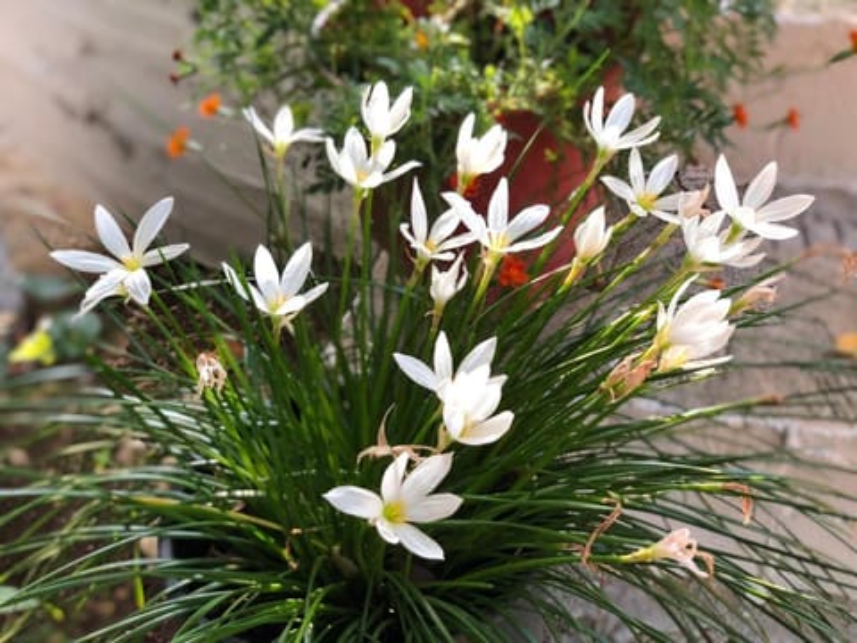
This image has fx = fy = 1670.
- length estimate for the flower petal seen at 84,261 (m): 0.03
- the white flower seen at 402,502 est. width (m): 0.05
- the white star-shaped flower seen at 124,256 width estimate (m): 0.06
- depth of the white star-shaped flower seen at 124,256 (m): 0.72
